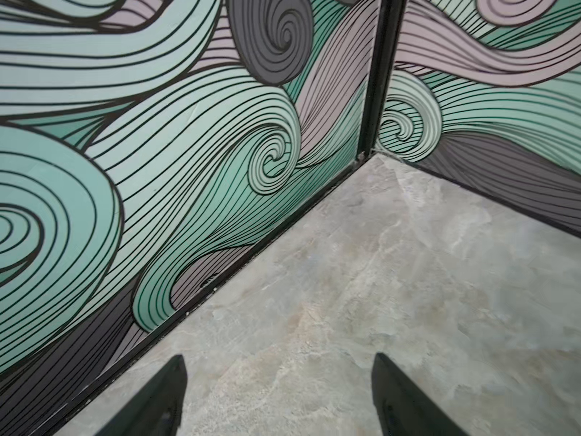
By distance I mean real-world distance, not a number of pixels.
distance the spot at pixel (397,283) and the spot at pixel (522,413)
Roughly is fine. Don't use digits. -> Six inches.
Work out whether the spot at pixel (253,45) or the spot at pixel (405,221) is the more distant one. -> The spot at pixel (405,221).
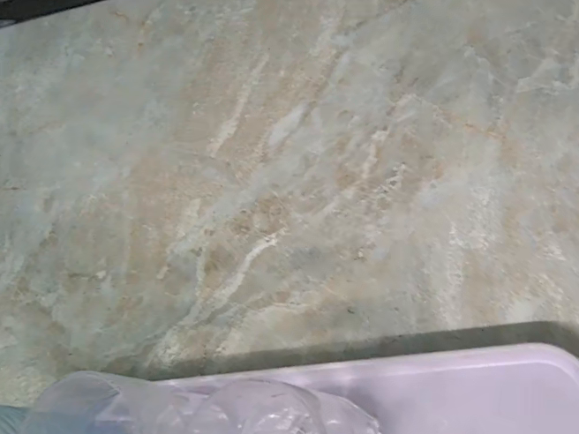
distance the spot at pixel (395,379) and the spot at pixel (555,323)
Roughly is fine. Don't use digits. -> Four inches.
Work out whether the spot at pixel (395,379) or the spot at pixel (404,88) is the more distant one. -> The spot at pixel (404,88).
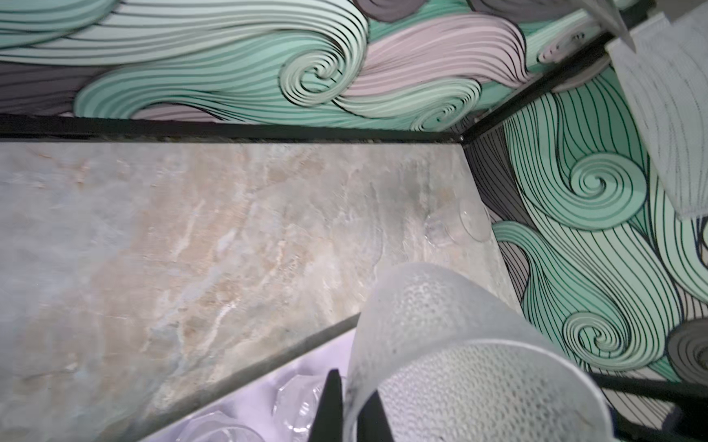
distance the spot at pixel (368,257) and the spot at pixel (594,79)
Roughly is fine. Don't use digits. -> Twenty-two inches.
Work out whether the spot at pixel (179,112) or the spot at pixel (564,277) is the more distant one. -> The spot at pixel (564,277).
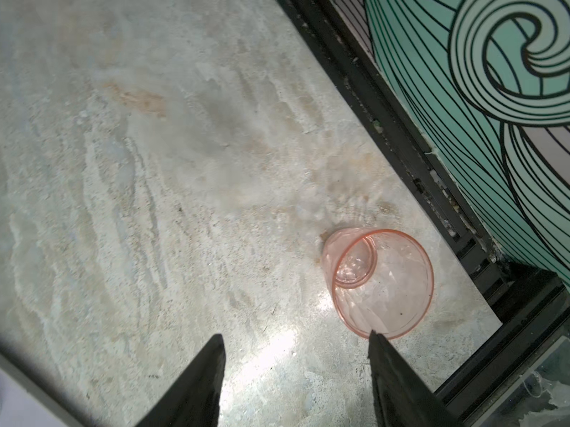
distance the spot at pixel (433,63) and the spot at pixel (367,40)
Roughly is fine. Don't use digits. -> Three inches.
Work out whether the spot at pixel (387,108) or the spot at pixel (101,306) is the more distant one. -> The spot at pixel (387,108).
